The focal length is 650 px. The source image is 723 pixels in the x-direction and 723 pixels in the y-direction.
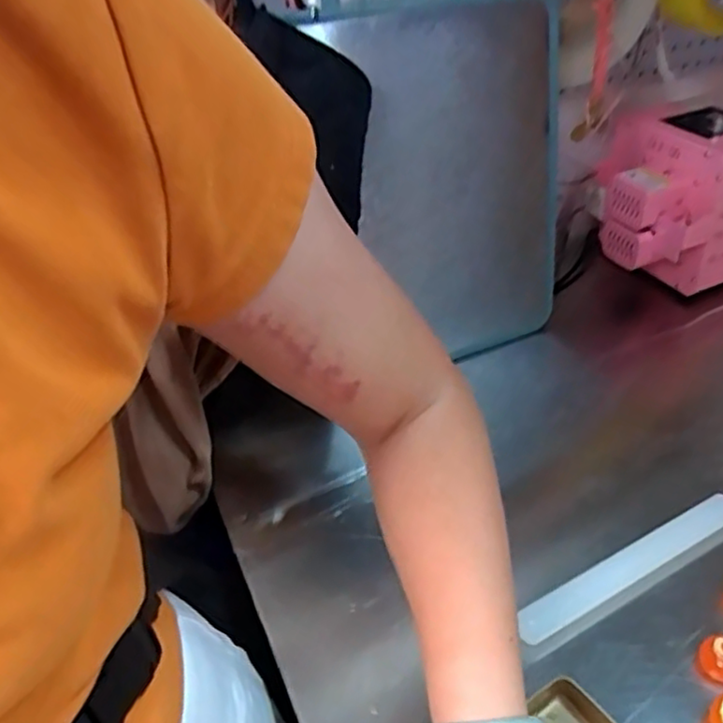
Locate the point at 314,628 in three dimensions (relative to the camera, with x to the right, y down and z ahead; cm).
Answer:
(-3.3, 21.1, 50.6)

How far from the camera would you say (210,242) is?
22.1cm

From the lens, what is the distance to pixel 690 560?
490 mm

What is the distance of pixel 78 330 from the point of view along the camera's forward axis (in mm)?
198

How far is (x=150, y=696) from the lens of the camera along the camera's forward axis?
1.078ft

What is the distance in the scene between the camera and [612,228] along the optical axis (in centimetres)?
79.1

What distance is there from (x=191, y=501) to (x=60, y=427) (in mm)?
467

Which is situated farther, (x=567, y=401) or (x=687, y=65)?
(x=687, y=65)

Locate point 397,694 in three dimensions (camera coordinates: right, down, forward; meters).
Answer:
(0.028, 0.234, 0.439)

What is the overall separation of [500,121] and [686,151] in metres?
0.236

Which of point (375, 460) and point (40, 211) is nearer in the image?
point (40, 211)

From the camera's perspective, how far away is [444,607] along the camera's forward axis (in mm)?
314

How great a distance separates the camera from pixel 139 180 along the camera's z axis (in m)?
0.196

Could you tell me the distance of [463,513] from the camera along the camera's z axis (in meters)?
0.322

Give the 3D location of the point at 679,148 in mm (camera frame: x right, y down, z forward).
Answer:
(367, -240, 718)

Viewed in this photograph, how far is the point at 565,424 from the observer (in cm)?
67.1

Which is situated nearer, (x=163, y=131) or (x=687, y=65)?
(x=163, y=131)

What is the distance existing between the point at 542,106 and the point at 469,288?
202 millimetres

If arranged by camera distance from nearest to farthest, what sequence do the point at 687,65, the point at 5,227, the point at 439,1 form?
the point at 5,227, the point at 439,1, the point at 687,65

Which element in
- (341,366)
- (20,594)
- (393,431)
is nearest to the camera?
(20,594)

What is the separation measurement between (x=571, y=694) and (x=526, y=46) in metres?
0.568

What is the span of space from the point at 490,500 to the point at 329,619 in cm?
23.6

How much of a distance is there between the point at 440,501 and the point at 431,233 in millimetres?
442
